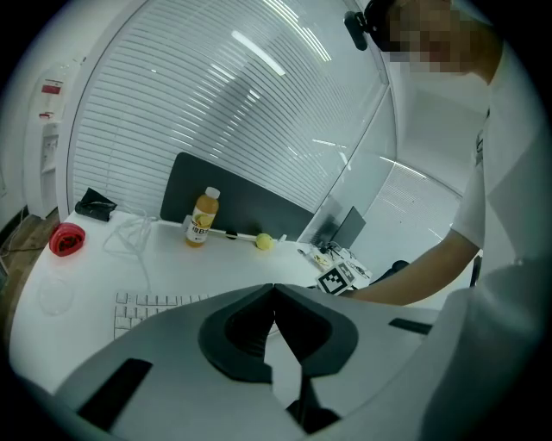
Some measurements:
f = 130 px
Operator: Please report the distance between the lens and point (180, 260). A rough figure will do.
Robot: 31 cm
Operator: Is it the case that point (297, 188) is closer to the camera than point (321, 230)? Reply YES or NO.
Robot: YES
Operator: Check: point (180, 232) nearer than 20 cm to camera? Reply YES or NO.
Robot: NO
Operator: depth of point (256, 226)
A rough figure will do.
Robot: 62 cm
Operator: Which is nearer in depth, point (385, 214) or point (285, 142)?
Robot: Point (285, 142)
